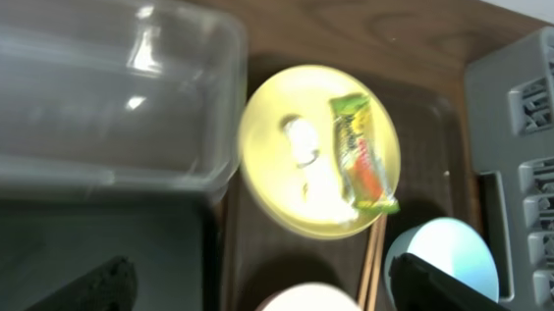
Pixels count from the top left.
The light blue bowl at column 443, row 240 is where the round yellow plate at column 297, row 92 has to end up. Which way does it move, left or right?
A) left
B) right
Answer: B)
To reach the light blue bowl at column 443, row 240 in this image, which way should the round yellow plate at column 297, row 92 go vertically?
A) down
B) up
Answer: A)
